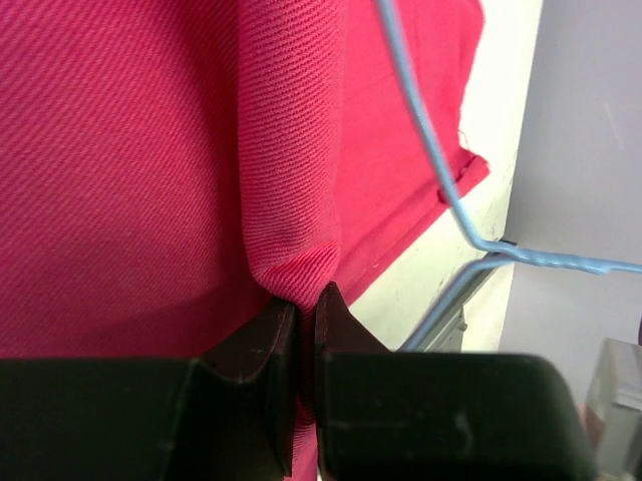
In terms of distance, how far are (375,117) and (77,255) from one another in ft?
0.52

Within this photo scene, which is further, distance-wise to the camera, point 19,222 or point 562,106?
point 562,106

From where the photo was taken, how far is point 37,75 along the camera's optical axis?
0.09 meters

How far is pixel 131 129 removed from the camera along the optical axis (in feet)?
0.37

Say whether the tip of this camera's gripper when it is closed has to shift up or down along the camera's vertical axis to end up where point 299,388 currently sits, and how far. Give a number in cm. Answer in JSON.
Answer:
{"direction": "down", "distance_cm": 2.9}

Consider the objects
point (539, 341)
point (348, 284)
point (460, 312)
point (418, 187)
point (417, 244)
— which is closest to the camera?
point (348, 284)

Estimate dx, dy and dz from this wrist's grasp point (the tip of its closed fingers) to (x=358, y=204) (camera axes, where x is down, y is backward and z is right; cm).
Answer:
(-3.9, -7.1, 2.5)

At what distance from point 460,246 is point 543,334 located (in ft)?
1.11

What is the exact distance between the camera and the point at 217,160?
0.14 m

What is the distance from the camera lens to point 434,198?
0.929 feet

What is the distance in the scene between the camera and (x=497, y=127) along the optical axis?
41.5cm

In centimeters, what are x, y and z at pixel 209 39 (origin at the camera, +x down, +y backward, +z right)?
(-6.3, -11.9, -3.5)

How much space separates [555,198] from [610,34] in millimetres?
204

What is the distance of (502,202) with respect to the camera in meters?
0.51

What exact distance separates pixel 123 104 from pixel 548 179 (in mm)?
572

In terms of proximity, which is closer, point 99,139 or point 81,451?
point 81,451

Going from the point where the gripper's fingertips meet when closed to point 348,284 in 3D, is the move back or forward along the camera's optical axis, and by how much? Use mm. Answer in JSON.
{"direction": "forward", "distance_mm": 82}

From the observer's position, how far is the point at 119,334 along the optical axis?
0.13 m

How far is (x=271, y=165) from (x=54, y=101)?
0.190 ft

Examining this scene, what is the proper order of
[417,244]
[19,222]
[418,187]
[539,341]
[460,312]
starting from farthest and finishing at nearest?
[539,341]
[460,312]
[417,244]
[418,187]
[19,222]

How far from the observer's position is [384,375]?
0.107 feet

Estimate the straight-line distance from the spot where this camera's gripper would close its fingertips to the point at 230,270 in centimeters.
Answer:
3.2

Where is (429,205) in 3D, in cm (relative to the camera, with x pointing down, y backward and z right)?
(-2.8, -27.8, 7.5)

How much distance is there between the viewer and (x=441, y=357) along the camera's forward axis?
34 mm

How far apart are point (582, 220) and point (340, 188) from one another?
484 millimetres

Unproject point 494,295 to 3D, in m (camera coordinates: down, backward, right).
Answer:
(0.074, -0.584, 0.255)

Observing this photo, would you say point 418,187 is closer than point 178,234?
No
